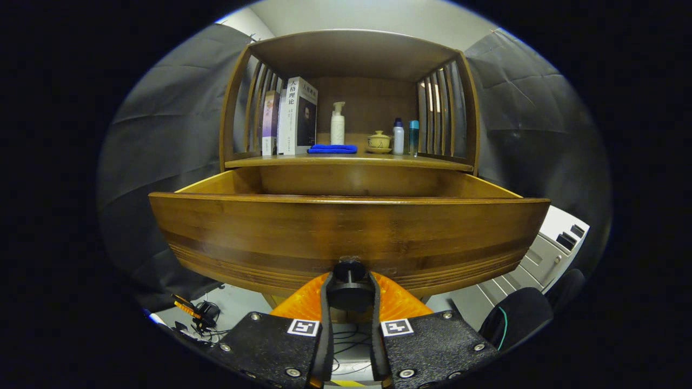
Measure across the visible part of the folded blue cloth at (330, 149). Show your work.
Physical size ~ 13.9 cm
Edges: (309, 149), (357, 149)
Size in pixels = 357 - 309 = 48 px
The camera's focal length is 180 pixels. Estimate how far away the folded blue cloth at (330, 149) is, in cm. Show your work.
Depth = focal length * physical size / size in pixels = 180 * 13.9 / 48 = 52.1 cm
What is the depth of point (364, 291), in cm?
11.6
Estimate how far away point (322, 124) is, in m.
0.586
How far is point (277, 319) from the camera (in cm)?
6.8
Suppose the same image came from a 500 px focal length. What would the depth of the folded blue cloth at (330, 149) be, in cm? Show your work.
Depth = focal length * physical size / size in pixels = 500 * 13.9 / 48 = 144.8 cm
